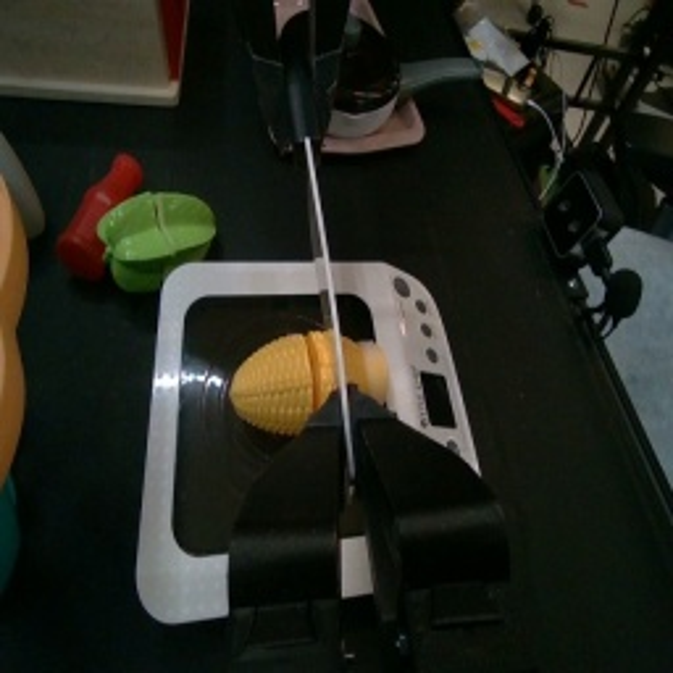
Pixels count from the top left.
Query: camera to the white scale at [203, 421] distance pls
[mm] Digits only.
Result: 202
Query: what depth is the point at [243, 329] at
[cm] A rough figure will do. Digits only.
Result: 22
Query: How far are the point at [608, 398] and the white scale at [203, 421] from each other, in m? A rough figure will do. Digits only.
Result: 0.24
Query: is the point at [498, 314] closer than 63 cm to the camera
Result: Yes
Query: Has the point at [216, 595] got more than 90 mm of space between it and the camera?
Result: Yes
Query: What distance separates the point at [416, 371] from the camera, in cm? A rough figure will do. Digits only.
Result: 23
